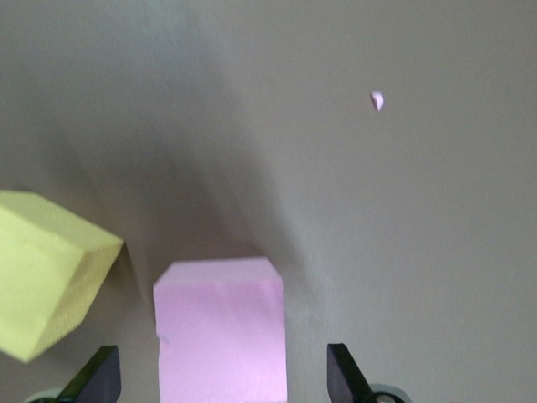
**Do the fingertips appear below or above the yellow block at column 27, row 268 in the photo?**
below

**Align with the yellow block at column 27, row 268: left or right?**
left

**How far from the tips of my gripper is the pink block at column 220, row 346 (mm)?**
3mm

